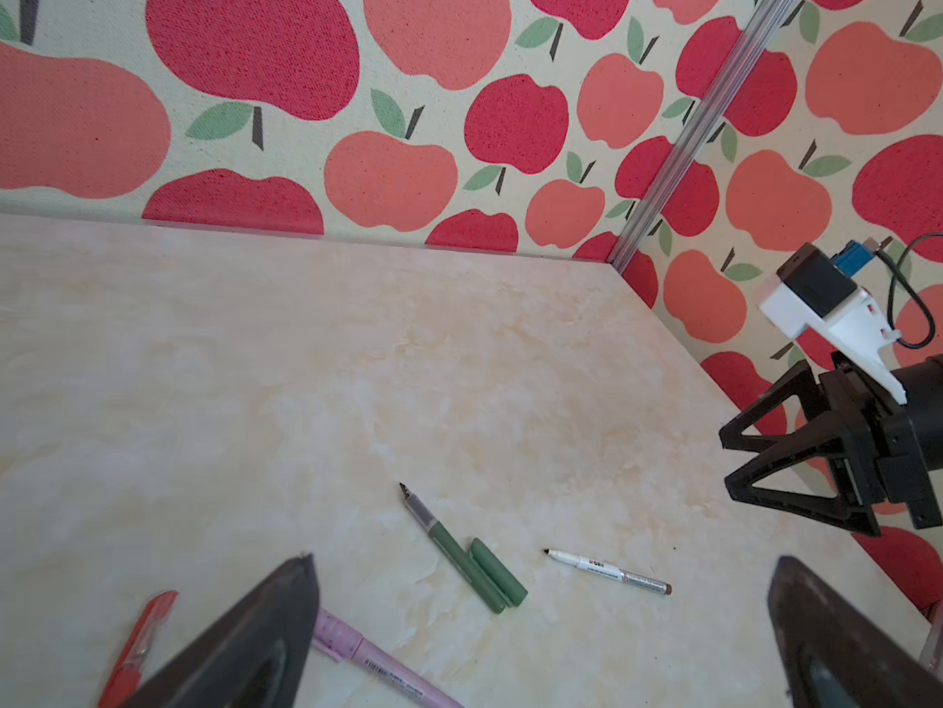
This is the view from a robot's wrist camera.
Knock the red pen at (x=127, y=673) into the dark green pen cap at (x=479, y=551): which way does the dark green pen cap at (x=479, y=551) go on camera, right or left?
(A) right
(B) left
A
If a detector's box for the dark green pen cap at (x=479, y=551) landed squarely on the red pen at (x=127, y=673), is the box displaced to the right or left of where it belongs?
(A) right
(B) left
B
